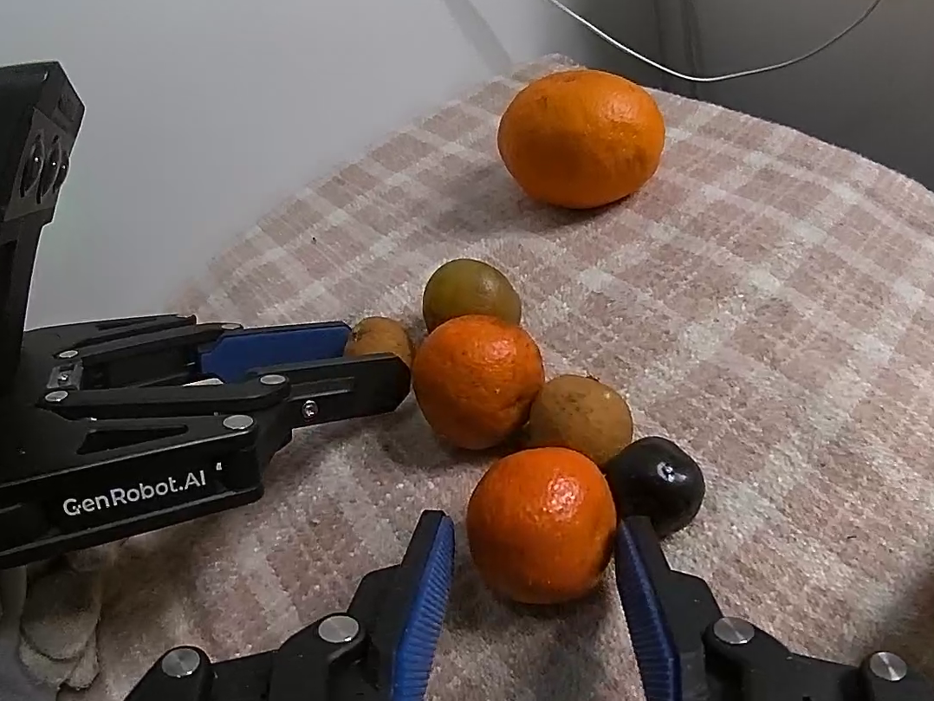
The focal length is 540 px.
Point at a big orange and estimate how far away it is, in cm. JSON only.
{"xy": [541, 513], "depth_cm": 11.1}
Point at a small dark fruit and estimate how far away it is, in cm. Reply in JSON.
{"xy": [657, 482], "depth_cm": 12.4}
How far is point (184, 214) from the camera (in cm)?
25.8
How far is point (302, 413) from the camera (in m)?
0.14
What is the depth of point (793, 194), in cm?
20.5
